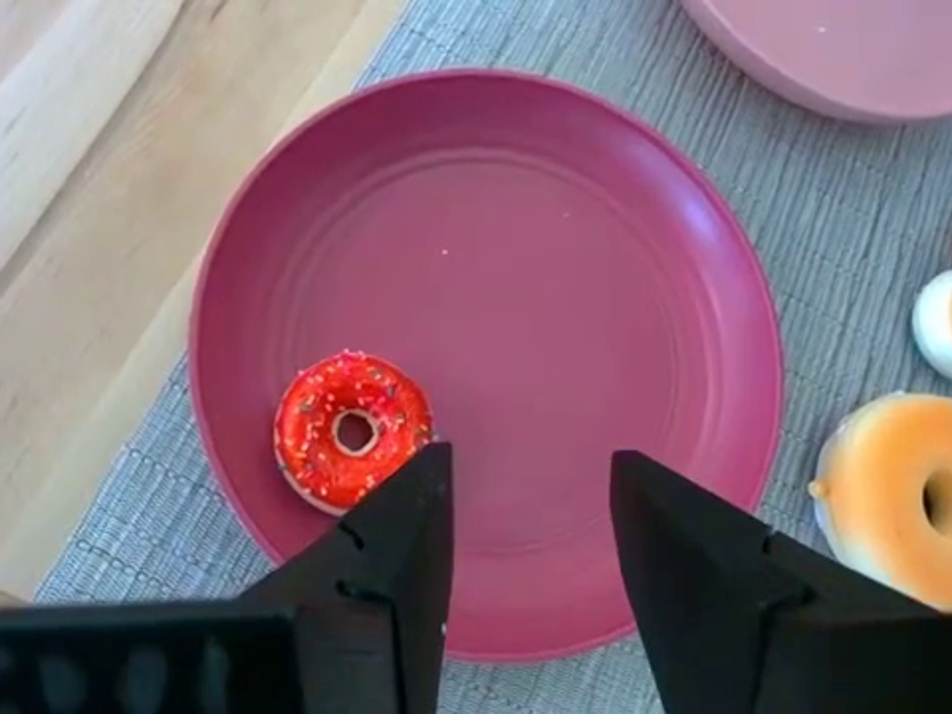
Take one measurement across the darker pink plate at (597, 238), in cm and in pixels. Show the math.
Actual size ≈ 20.7 cm
Opposite edges: (224, 212), (756, 504)
Size in pixels = √((756 - 224)² + (504 - 212)²) = 607 px
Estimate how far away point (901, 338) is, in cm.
28.4
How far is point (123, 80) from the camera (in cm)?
24.9
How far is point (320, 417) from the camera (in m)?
0.208
